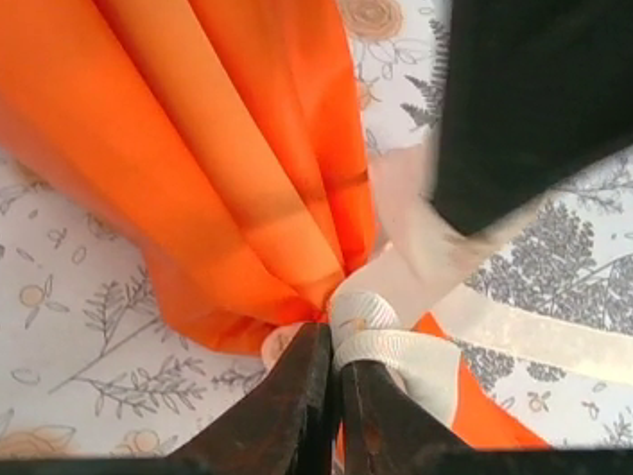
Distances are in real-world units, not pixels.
Between point column 346, row 95 and point column 372, row 398, the distance is 200 millimetres.
Between point column 291, row 463 and point column 113, row 142, the distance is 185 millimetres.
Between point column 280, row 34 and point column 162, row 131, the distance is 58 millimetres.
